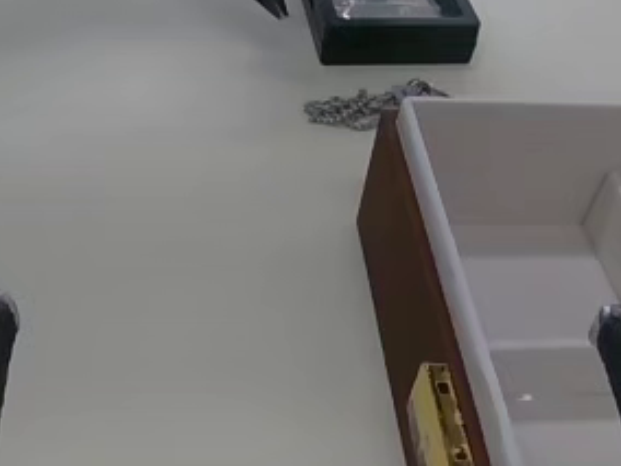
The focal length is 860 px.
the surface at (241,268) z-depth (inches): 11.3
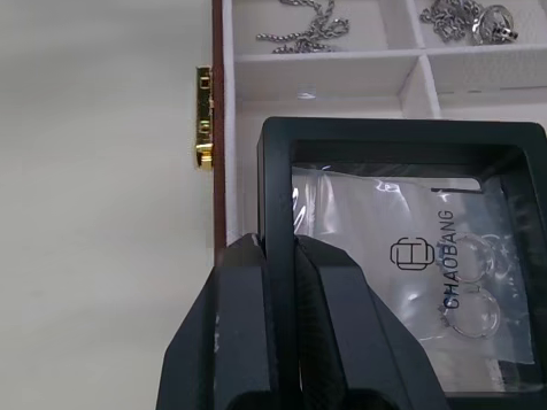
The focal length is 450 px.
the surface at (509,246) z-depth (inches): 4.3
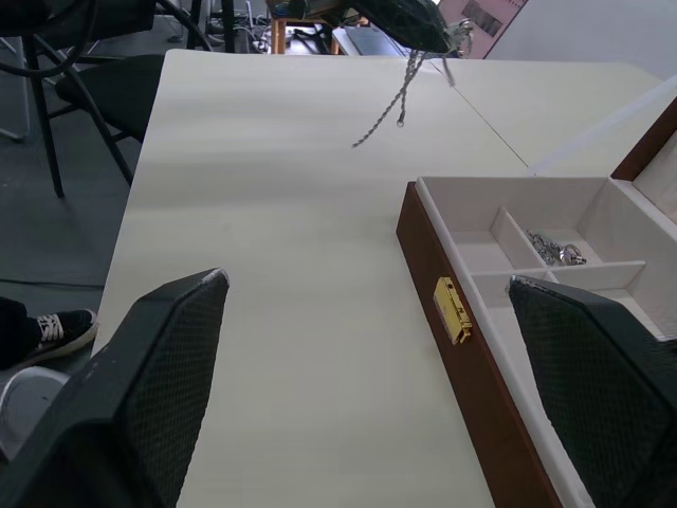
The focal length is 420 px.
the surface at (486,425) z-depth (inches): 8.2
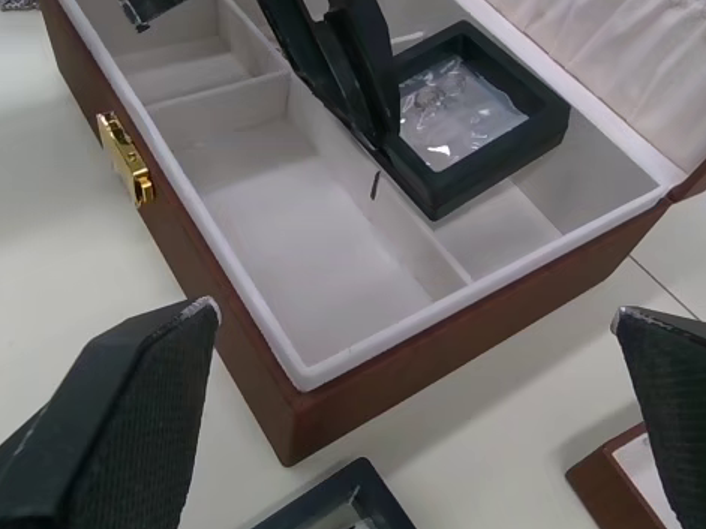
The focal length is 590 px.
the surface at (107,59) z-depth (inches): 8.3
